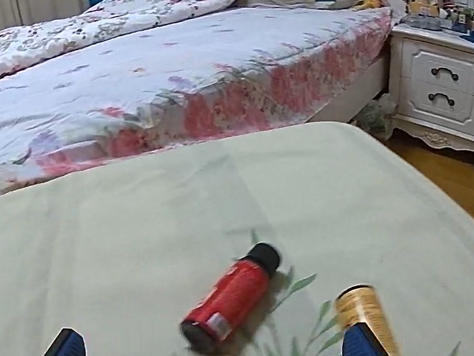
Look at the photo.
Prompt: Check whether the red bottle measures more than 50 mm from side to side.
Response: No

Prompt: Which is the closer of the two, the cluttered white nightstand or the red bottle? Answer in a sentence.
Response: That would be the red bottle.

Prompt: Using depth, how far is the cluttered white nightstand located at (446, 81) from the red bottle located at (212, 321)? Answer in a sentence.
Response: My estimate is 1601 mm.

